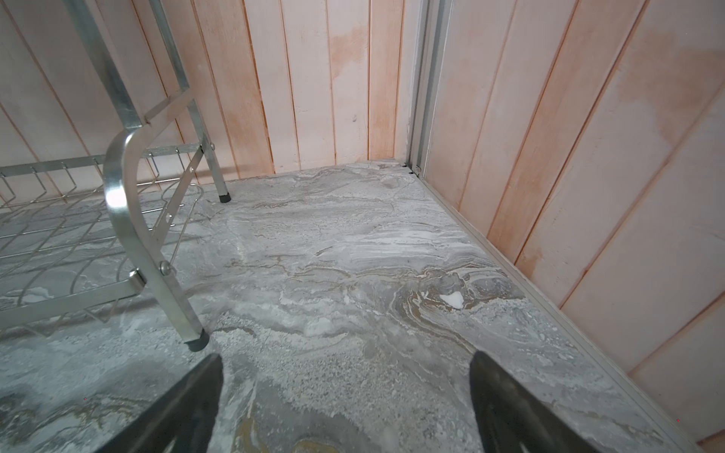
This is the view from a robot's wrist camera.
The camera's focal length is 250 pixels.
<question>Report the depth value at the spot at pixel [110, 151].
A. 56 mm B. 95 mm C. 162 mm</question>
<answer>C</answer>
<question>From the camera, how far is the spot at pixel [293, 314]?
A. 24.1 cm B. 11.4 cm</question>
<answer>A</answer>
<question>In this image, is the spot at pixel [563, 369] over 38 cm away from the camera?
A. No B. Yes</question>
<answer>A</answer>
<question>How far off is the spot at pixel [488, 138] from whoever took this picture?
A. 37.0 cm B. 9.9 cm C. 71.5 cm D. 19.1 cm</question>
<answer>A</answer>
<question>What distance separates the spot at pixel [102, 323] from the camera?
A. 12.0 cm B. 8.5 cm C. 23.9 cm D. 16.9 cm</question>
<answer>C</answer>
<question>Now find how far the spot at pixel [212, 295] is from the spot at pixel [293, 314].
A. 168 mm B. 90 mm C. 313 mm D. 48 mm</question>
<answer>B</answer>
